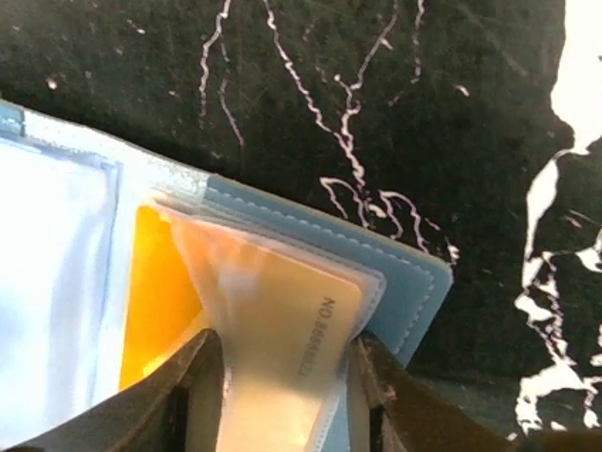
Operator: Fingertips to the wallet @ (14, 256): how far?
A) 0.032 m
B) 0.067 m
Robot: B)
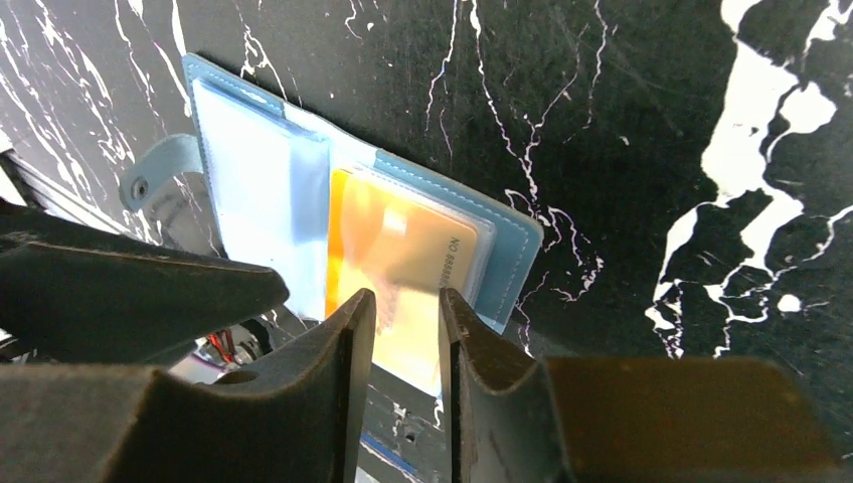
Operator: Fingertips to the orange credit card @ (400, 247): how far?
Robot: 0.017 m
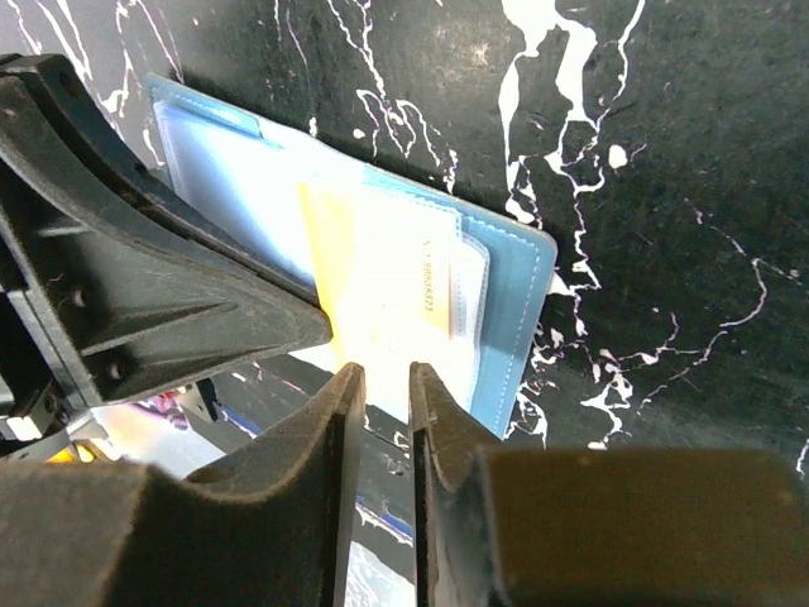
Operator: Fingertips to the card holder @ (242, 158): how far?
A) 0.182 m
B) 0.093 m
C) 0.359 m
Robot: B)
